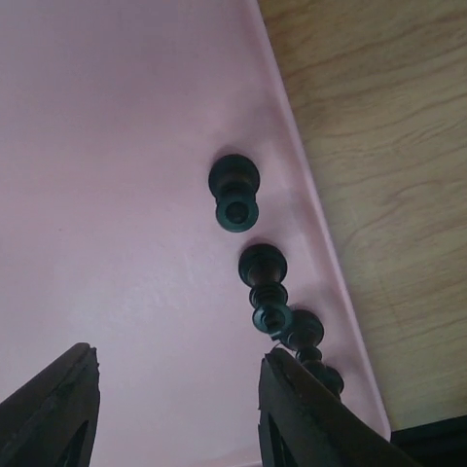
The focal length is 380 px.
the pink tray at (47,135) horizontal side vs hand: left
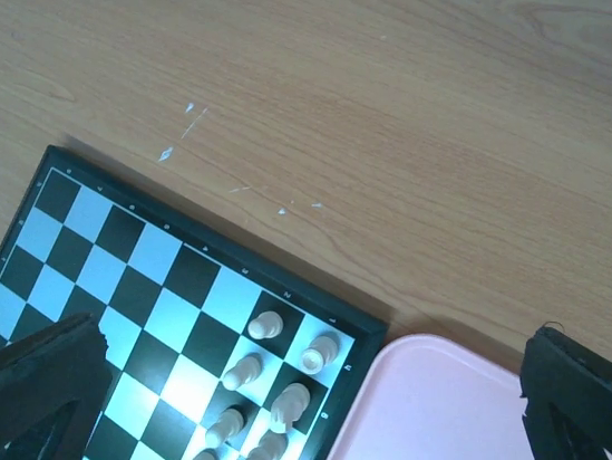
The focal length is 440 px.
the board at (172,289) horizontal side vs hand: left
